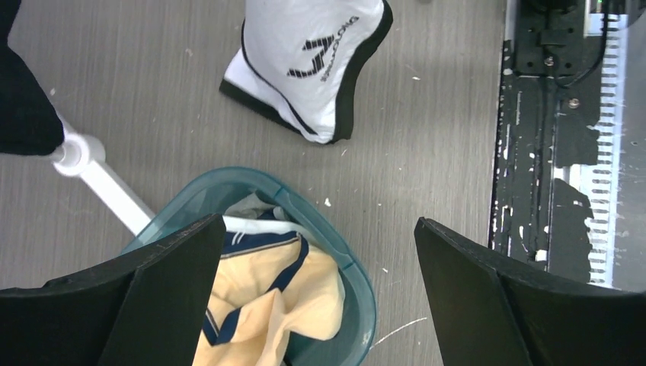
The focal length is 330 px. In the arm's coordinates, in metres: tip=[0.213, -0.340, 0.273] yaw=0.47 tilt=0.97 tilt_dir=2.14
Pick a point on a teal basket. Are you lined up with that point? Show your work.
Teal basket: at (225, 184)
Going straight down, the gripper lands at: (350, 218)
Offset right in the image ≈ -0.128 m
Offset up in the image ≈ 0.035 m
Image right, in the arm's axes = (cos(yaw), sin(yaw)) = (cos(0.47), sin(0.47)) = (0.892, 0.453)
Image up, in the arm's axes = (-sin(yaw), cos(yaw)) = (-0.453, 0.892)
Move = offset right × image right + offset up × image up = -0.128 × (0.892, 0.453) + 0.035 × (-0.453, 0.892) = (-0.130, -0.027) m
New position = tip + move = (0.213, -0.340) + (-0.130, -0.027) = (0.083, -0.367) m
Length of the move = √((-0.130)² + (-0.027)²) = 0.133 m
Lined up (within 0.02 m)? 0.133 ≥ 0.02, so no
